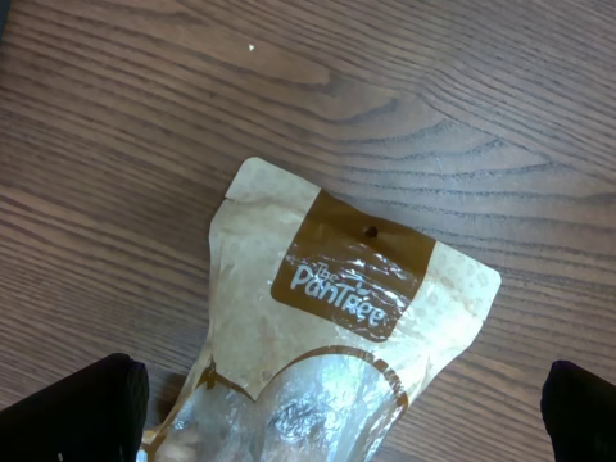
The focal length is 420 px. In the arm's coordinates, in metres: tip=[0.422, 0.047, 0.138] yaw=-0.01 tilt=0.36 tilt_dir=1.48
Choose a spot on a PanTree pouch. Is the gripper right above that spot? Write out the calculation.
PanTree pouch: pixel (349, 302)
Where the gripper would land: (333, 275)
Gap right in the picture ≈ 0.008 m
Gap up in the picture ≈ -0.015 m
Picture right, in the arm's axes = (cos(yaw), sin(yaw)) = (cos(-0.01), sin(-0.01)) = (1.000, -0.010)
Picture up, in the arm's axes = (-sin(yaw), cos(yaw)) = (0.010, 1.000)
Move = gap right * picture right + gap up * picture up = 0.008 * (1.000, -0.010) + (-0.015) * (0.010, 1.000) = (0.008, -0.015) m
Goal = tip + move = (0.422, 0.047) + (0.008, -0.015) = (0.430, 0.032) m
Distance to move = sqrt(0.008^2 + (-0.015)^2) = 0.017 m
Lined up (within 0.02 m)? 0.017 < 0.02, so yes
